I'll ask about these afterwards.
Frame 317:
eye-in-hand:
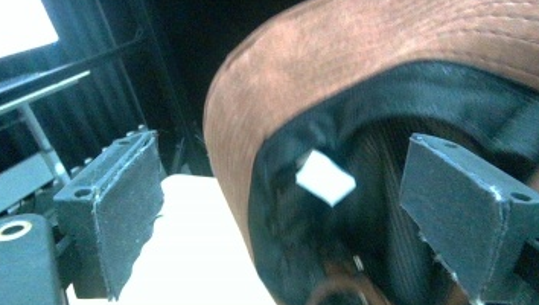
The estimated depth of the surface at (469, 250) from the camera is 7.9 cm.
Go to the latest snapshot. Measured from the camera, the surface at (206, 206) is 57.8 cm away.
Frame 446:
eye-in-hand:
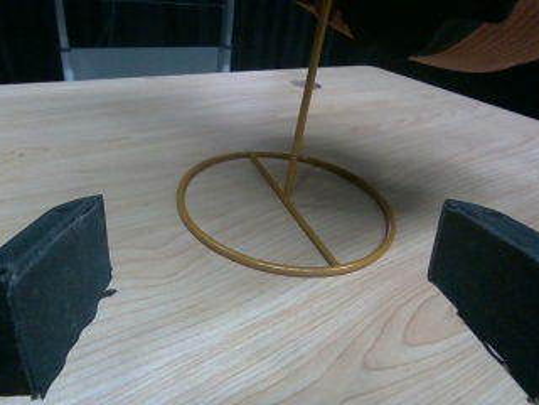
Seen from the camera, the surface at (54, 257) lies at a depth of 6.8 cm.
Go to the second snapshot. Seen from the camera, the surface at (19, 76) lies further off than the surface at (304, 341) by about 129.8 cm.
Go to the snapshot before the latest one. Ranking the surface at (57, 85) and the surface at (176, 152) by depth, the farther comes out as the surface at (176, 152).
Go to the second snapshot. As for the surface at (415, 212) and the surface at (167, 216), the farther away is the surface at (415, 212).
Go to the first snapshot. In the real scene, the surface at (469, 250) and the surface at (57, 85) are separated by 140.4 cm, point to point.
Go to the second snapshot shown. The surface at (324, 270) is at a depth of 21.7 cm.
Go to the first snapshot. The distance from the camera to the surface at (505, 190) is 7.2 cm.
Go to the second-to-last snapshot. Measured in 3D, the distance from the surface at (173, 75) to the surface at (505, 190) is 145.9 cm.
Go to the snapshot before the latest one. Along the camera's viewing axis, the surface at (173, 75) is 140.9 cm out.
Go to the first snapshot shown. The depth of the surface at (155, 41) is 130.7 cm.
